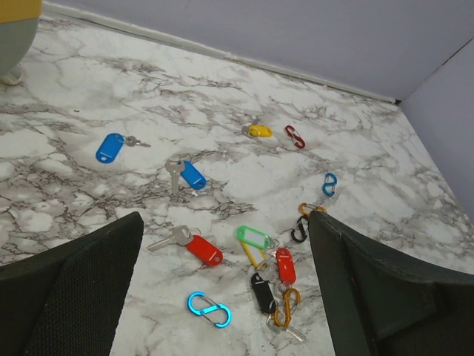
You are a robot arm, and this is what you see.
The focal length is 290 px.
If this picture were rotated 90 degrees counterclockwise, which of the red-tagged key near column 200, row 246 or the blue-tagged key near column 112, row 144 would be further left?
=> the blue-tagged key
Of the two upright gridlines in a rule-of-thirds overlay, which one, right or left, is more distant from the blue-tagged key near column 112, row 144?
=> right
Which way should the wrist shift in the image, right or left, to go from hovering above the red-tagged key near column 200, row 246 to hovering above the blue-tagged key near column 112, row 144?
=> left
